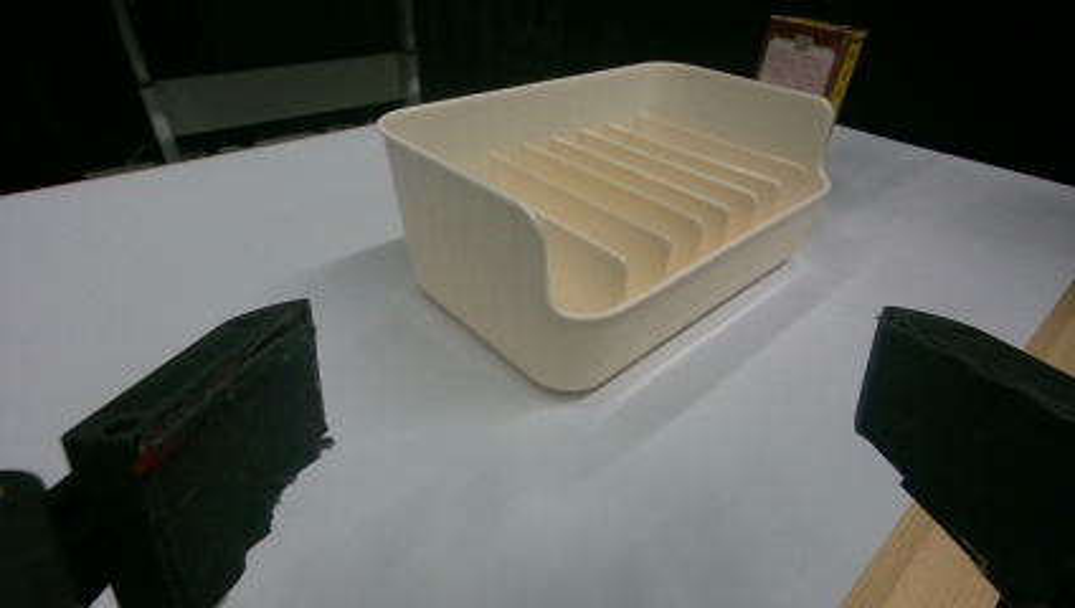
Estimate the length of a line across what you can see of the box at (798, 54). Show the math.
Real size ~ 6.4 cm
Endpoints: (764, 43), (853, 72)
Apparent size = sqrt((853 - 764)**2 + (72 - 43)**2) = 94 px
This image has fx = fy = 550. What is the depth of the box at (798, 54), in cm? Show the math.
Distance from the camera = focal length * real size / apparent size = 550 * 6.4 / 94 = 37.4 cm
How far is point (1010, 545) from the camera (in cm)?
6.5
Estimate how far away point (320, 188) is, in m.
0.410
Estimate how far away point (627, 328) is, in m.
0.231
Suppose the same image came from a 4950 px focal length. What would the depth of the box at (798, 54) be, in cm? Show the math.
Distance from the camera = focal length * real size / apparent size = 4950 * 6.4 / 94 = 337.0 cm
